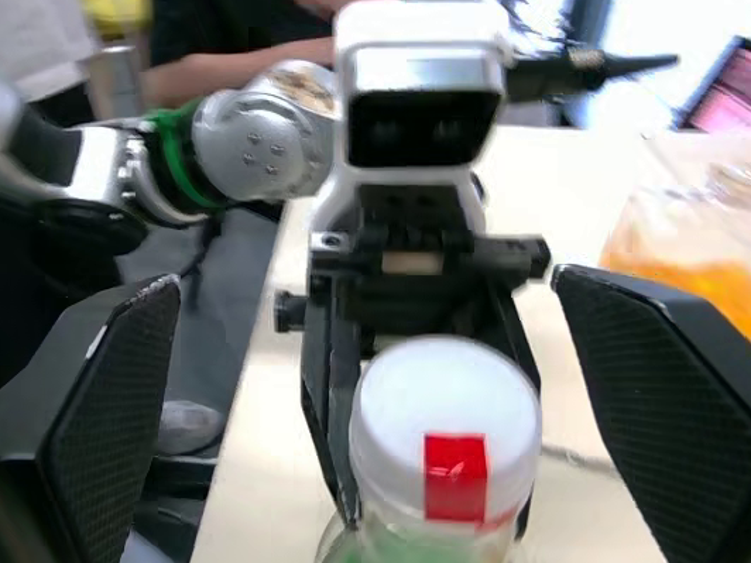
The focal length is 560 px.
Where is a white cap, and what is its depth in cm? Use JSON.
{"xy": [446, 418], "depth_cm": 9.2}
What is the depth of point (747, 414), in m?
0.061
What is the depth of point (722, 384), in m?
0.064
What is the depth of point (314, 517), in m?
0.280
